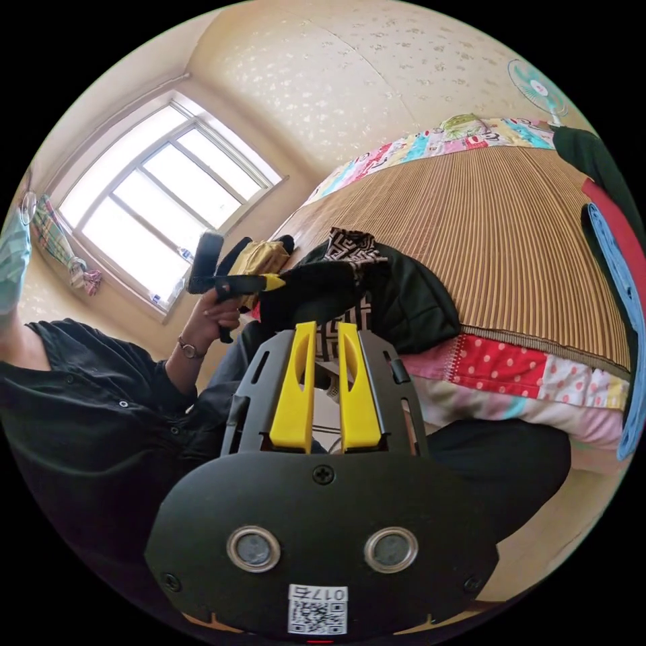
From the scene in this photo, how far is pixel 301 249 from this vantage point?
749 mm

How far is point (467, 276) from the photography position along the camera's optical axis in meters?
0.231

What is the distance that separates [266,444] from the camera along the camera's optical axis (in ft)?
0.190

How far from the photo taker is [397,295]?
0.291 metres

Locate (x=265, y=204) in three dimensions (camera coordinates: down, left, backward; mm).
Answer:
(-1312, 609, -1692)

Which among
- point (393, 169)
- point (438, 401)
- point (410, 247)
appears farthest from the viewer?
point (393, 169)

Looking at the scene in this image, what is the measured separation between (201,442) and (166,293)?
1825mm

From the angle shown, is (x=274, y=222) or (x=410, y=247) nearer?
(x=410, y=247)

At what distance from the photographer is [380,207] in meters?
0.535

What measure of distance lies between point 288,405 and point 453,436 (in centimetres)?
28.0

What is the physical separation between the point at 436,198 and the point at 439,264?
0.946 ft

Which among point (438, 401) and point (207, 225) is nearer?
point (438, 401)

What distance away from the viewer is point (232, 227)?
157.3 cm

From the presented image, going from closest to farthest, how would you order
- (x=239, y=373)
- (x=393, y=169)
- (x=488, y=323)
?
(x=488, y=323) → (x=239, y=373) → (x=393, y=169)

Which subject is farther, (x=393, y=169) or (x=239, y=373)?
(x=393, y=169)

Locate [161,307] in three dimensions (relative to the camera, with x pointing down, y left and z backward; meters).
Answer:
(-0.198, 1.481, -1.356)

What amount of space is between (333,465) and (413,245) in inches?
16.34

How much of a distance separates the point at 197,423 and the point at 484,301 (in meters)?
0.520

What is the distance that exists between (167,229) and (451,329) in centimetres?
219.6

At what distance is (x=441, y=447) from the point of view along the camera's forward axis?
21.1 centimetres

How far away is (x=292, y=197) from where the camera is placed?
5.931ft

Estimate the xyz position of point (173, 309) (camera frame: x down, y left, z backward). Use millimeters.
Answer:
(-181, 1385, -1421)

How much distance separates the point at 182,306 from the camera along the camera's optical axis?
1.469 m
